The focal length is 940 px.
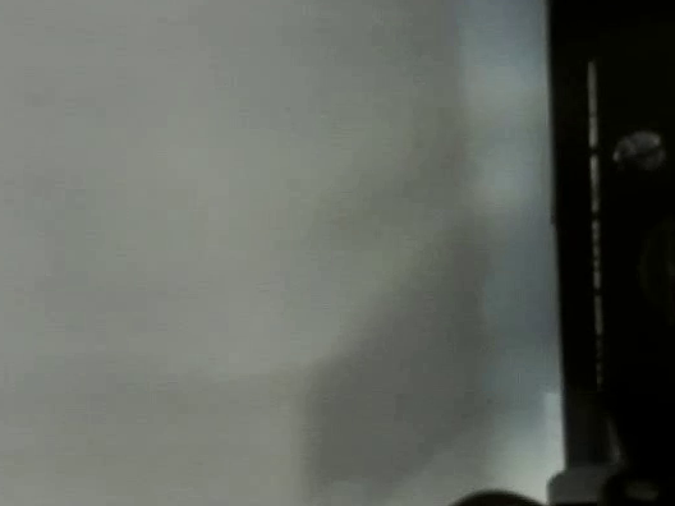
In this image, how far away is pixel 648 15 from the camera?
0.142 meters

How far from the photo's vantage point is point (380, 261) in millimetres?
137

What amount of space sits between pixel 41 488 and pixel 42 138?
1.36 inches

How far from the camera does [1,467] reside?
0.311 ft

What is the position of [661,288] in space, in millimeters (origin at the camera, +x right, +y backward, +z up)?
(54, -150, -6)

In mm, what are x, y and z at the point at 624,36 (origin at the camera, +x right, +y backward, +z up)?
(44, -143, 34)

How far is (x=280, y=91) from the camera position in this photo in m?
0.120

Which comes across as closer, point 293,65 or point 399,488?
point 293,65

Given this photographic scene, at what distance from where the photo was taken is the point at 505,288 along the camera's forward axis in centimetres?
15.7

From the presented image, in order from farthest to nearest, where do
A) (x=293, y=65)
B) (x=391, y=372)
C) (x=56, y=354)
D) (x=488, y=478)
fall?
(x=488, y=478)
(x=391, y=372)
(x=293, y=65)
(x=56, y=354)

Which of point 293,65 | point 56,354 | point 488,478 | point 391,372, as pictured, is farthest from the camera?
point 488,478

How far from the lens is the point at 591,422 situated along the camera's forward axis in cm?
16.0

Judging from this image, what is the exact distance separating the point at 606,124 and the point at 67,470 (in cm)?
9.5

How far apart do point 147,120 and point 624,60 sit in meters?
0.077

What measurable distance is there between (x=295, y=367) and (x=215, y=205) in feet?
0.083

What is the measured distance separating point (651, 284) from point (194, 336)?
0.259 feet

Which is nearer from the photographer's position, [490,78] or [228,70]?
[228,70]

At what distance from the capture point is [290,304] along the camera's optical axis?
12.3 centimetres

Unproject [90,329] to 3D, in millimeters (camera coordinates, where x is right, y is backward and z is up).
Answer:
(-25, -101, -8)

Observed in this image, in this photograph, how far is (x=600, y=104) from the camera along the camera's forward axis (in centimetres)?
14.7

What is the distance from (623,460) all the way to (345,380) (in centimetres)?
4.3

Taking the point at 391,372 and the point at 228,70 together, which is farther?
the point at 391,372

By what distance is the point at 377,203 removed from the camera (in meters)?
0.136
